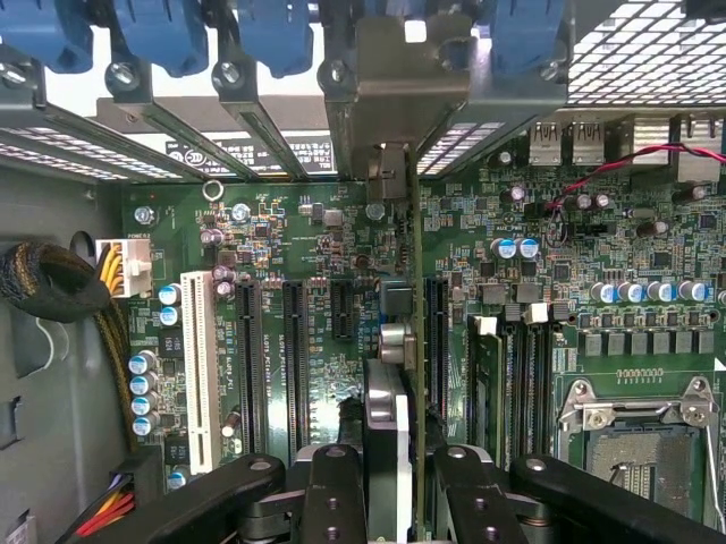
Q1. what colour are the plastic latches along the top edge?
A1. blue

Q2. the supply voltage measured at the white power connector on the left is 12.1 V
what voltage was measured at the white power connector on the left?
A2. it was measured at 12.1 V.

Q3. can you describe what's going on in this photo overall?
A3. it's a view looking into an open computer case with a green motherboard, several slots, capacitors and bundled cables. black gripper fingers reach in from the bottom edge, around a card standing upright in the middle. blue plastic pieces and metal slot brackets run along the top.

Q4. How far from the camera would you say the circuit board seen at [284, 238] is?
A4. 7.7 inches.

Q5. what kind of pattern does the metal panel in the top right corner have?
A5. a mesh of small openings

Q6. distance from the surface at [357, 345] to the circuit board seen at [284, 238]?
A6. 2.2 inches.

